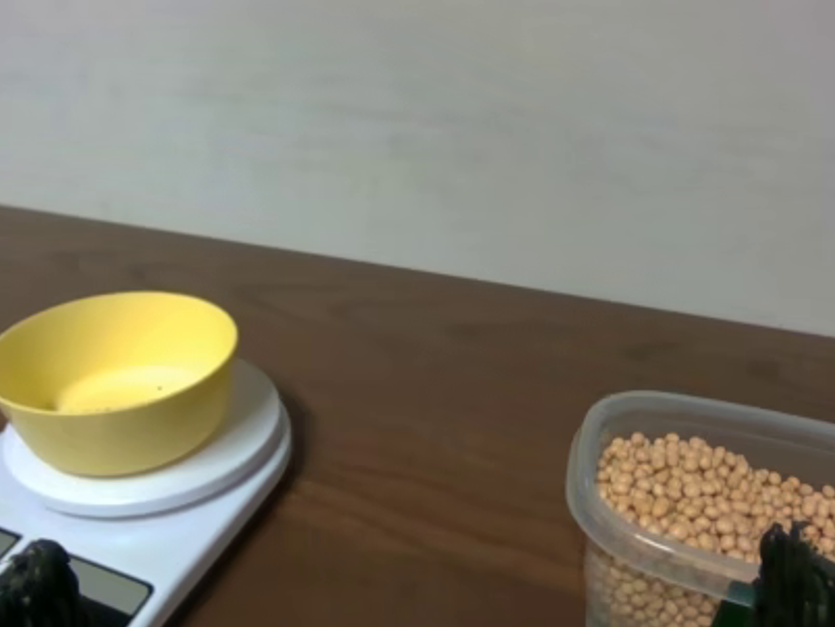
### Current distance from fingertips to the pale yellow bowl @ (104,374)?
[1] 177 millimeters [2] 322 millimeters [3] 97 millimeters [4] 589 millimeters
[2]

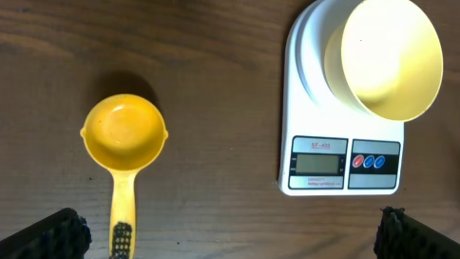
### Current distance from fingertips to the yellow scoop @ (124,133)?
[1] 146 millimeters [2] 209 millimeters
[2]

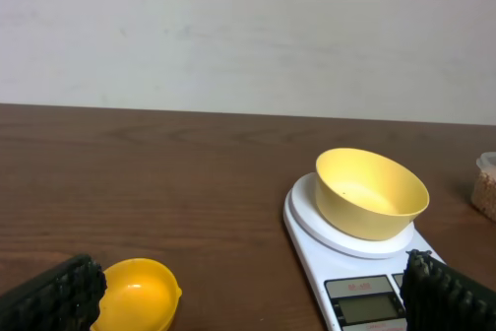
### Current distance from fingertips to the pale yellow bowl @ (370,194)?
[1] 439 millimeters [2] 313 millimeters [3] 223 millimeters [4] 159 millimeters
[2]

